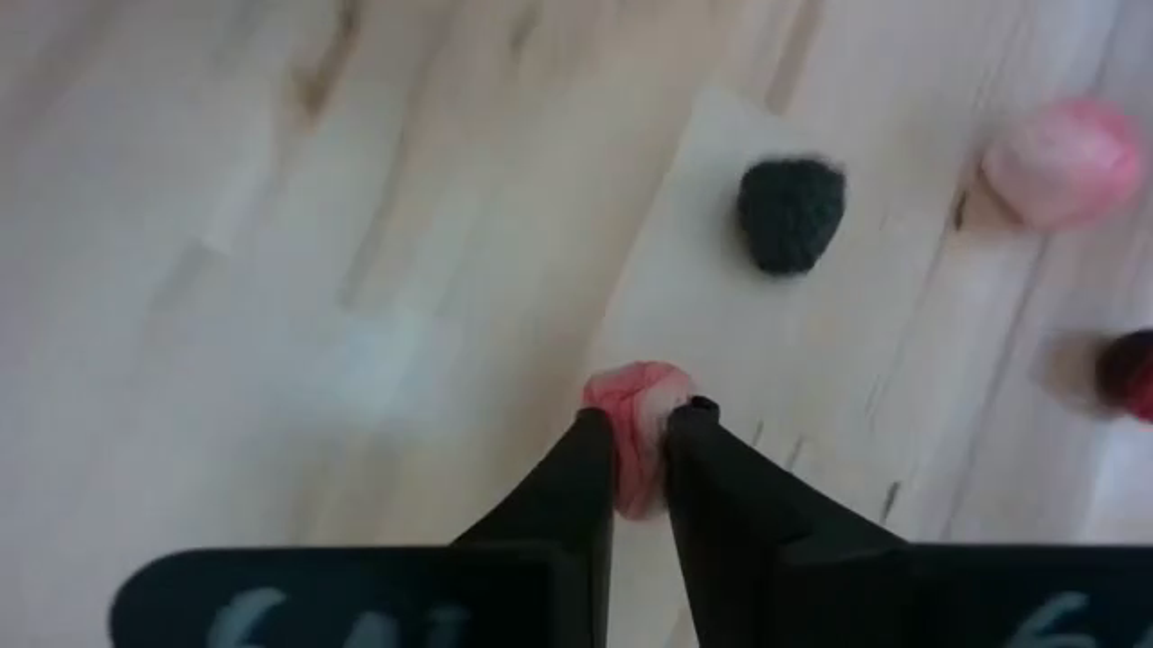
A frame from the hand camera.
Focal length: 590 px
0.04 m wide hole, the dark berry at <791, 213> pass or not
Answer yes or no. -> Yes.
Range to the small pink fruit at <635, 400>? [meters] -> 0.108
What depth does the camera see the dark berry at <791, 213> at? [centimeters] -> 13.0
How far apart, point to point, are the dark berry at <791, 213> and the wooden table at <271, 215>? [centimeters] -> 11.8
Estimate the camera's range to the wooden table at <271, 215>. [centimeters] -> 13.2
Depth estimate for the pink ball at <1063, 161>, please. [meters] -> 0.136
